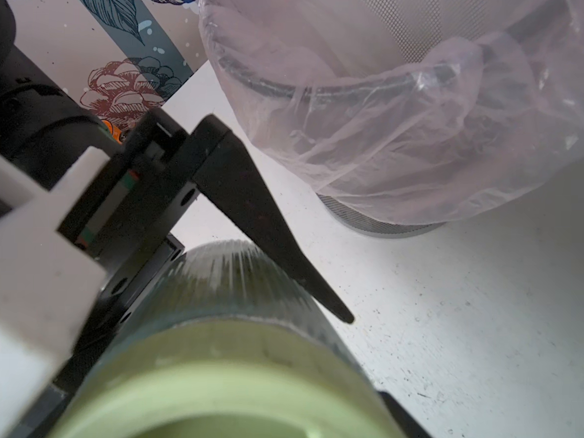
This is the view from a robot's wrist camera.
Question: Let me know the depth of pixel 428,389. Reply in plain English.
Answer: Looks like 0.359 meters.

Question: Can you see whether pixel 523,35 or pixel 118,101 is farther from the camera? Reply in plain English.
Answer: Pixel 118,101 is further away.

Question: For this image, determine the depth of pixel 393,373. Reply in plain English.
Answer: About 0.370 meters.

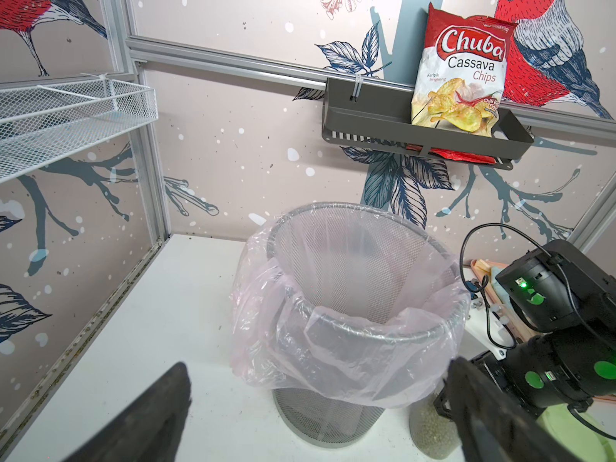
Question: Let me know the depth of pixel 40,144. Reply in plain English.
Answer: Looks like 0.317 meters.

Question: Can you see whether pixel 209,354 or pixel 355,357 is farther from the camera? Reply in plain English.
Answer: Pixel 209,354 is further away.

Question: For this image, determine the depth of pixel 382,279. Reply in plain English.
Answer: About 0.428 meters.

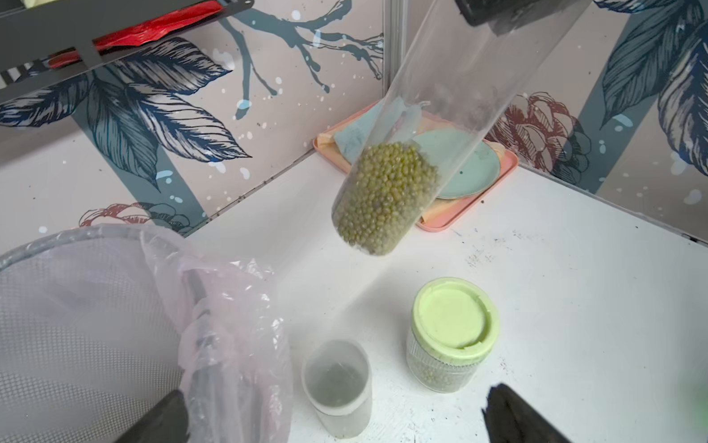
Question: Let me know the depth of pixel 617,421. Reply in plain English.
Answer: Looks like 0.353 meters.

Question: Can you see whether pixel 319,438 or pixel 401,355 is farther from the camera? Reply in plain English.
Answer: Pixel 401,355 is further away.

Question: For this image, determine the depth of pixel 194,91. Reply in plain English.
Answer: About 0.513 meters.

